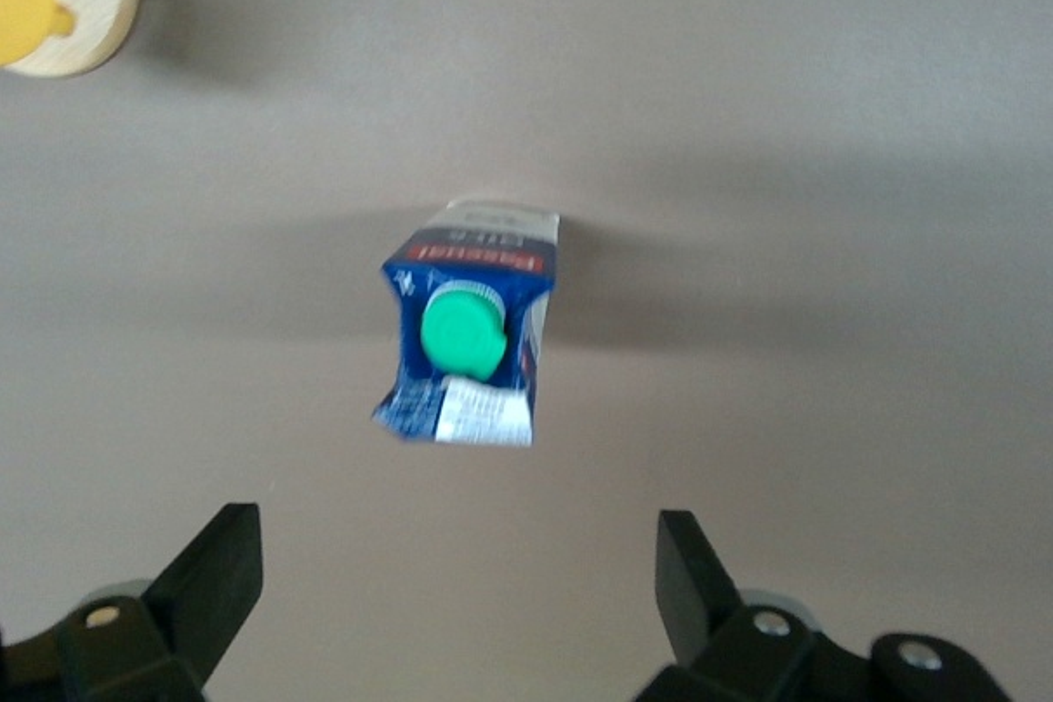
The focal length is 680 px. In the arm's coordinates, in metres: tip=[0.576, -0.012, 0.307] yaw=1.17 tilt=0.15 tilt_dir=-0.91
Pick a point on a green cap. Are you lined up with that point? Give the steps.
Green cap: pixel (464, 341)
Where the gripper would land: (496, 388)
Gap right in the image ≈ -0.011 m
Gap up in the image ≈ 0.021 m
Image right, in the arm's axes = (cos(yaw), sin(yaw)) = (cos(1.17), sin(1.17)) = (0.390, 0.921)
Image up, in the arm's axes = (-sin(yaw), cos(yaw)) = (-0.921, 0.390)
Move = gap right · image right + gap up · image up = -0.011 · (0.390, 0.921) + 0.021 · (-0.921, 0.390) = (-0.024, -0.002) m
Target = tip + move = (0.576, -0.012) + (-0.024, -0.002) = (0.552, -0.014) m
Distance to move = √((-0.024)² + (-0.002)²) = 0.024 m
Lined up (within 0.02 m)? 0.024 ≥ 0.02, so no
